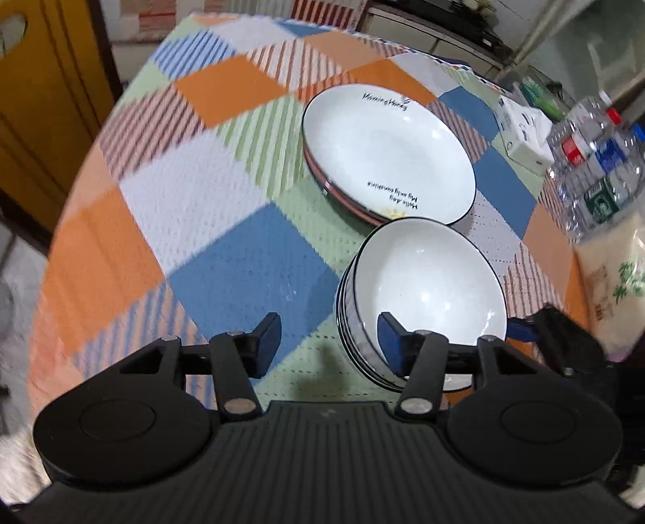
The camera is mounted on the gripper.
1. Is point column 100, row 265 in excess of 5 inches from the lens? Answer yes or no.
yes
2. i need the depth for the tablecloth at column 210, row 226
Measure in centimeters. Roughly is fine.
about 27 centimeters
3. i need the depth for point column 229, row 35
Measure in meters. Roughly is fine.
about 0.41 meters
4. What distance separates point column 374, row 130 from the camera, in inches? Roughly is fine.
about 13 inches
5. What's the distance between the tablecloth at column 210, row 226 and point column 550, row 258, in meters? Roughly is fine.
about 0.48 meters
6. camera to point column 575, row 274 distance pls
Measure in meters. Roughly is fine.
about 0.38 meters
